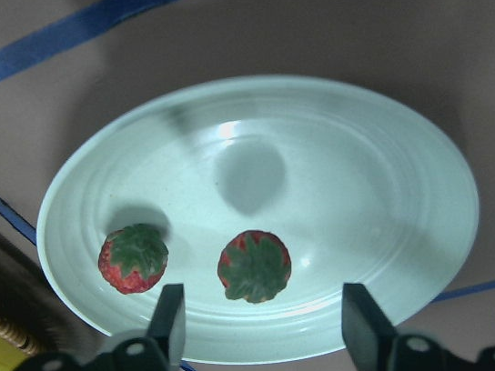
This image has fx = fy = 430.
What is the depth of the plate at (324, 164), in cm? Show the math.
True size ~ 18.4 cm
Opposite edges: (38, 219), (477, 219)
Size in the image = 477 - 38 = 439 px
Distance = focal length * true size / size in the image = 430 * 18.4 / 439 = 18.0 cm
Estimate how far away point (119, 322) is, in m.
0.24
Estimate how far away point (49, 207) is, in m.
0.17
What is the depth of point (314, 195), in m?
0.20
